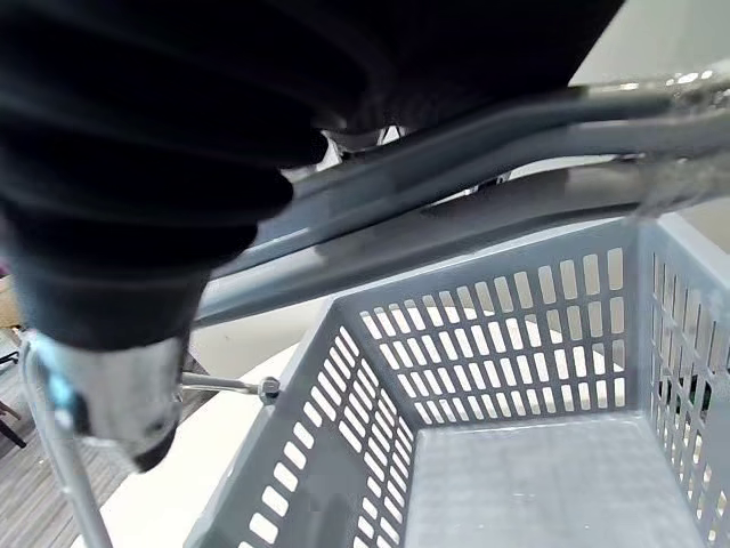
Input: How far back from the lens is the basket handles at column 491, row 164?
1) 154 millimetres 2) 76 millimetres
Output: 2
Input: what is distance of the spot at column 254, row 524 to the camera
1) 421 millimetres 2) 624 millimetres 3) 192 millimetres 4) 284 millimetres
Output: 3
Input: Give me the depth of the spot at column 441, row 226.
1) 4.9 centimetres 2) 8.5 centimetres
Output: 2
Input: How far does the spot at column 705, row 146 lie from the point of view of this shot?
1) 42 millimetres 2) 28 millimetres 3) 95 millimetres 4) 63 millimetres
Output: 4
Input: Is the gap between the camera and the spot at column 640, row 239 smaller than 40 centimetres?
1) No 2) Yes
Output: 2
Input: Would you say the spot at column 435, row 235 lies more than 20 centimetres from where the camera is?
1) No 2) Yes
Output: 1
